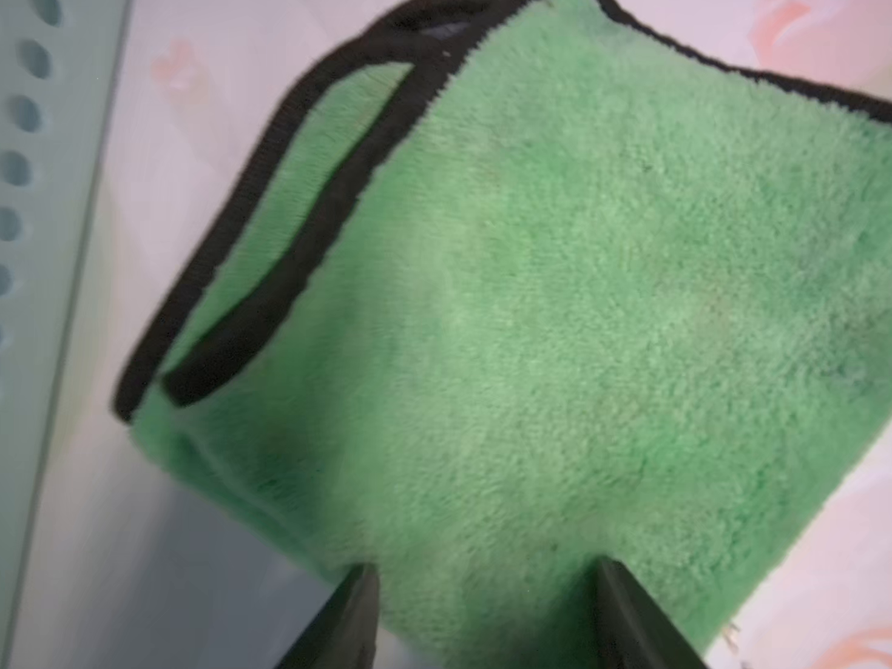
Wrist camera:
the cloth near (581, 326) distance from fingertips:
2 in.
